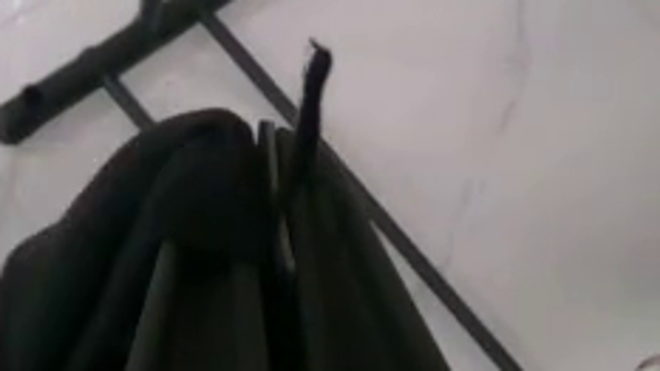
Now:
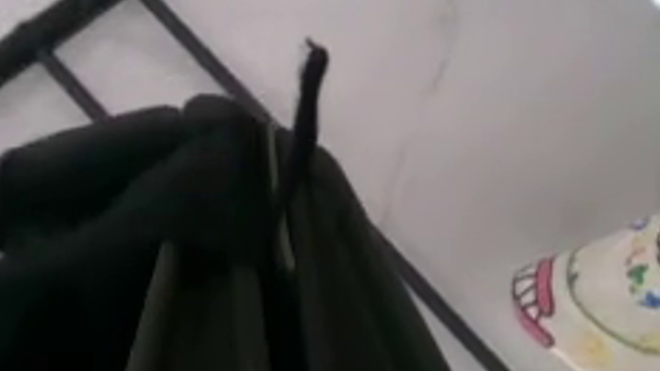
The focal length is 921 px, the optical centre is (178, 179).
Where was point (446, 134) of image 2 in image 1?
[513, 177]
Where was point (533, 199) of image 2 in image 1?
[602, 248]
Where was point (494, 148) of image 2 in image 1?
[562, 193]
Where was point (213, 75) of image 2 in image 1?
[276, 106]
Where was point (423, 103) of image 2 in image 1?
[490, 144]
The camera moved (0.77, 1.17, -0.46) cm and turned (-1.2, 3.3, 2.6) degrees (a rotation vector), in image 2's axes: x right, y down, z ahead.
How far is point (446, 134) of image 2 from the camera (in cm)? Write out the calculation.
In image 1: (513, 177)
Lens distortion: small
Without the rotation = (513, 177) rotated by (1.2, -3.3, -2.6) degrees = (453, 144)
Shift in y = 144 − 134 = 10 px
Pixels from centre = 144 − 179 = -35 px
Depth = (focal length × move down − pixels from centre × move ahead) / shift = (921 × 1.17 − (-35) × (-0.46)) / 10 = (1077.57 − 16.1) / 10 = 1061.47 / 10 = 106.1 cm
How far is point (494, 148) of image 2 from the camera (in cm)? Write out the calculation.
In image 1: (562, 193)
Lens distortion: small
Without the rotation = (562, 193) rotated by (1.2, -3.3, -2.6) degrees = (501, 158)
Shift in y = 158 − 148 = 10 px
Pixels from centre = 158 − 179 = -21 px
Depth = (focal length × move down − pixels from centre × move ahead) / shift = (921 × 1.17 − (-21) × (-0.46)) / 10 = (1077.57 − 9.66) / 10 = 1067.91 / 10 = 106.8 cm
